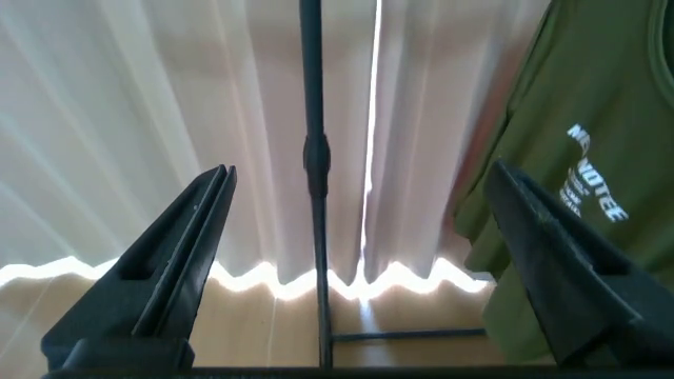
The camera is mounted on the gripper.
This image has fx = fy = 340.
[request] i need the depth for pixel (x=526, y=143)
Measure in millimetres.
[reply] 547
[request] Which is further off, pixel (x=281, y=333) or pixel (x=157, y=64)?
[reply] pixel (x=281, y=333)
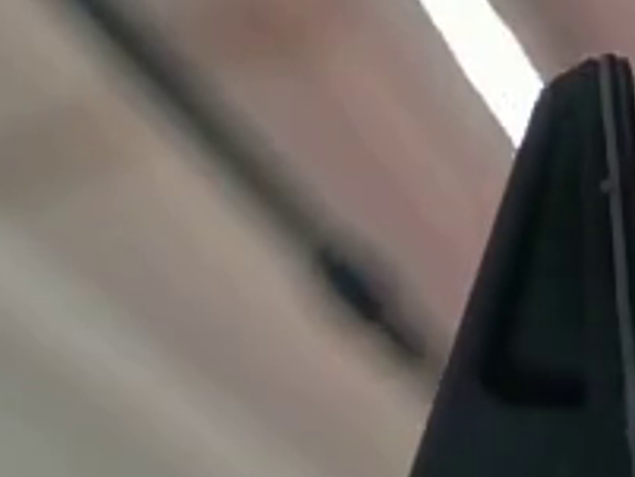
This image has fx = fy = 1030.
[request] i need the depth for pixel (x=390, y=216)
Measure in millimetres.
[reply] 818
[request] Which is further off, pixel (x=260, y=36) or pixel (x=222, y=241)?
[reply] pixel (x=222, y=241)
